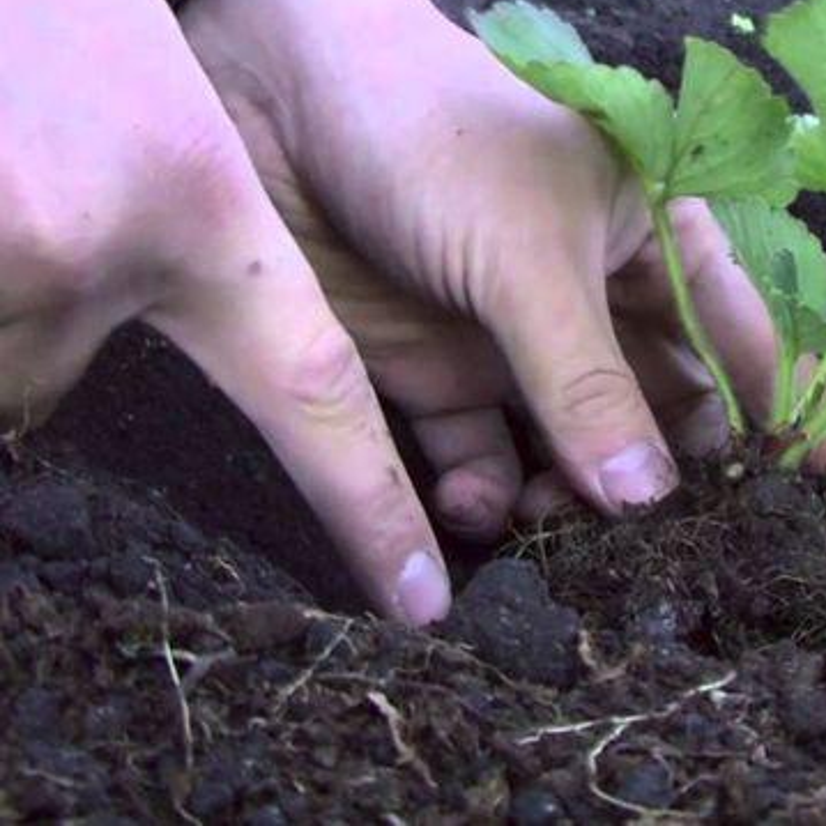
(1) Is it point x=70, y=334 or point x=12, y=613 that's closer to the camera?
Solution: point x=12, y=613
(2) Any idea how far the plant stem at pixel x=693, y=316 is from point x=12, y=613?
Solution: 15.8 centimeters
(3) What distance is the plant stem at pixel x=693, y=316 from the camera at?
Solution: 50.3 centimeters
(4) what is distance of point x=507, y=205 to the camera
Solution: 50.9 centimeters
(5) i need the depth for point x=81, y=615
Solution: 39.2 centimeters
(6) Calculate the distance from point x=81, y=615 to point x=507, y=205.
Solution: 14.5 centimeters
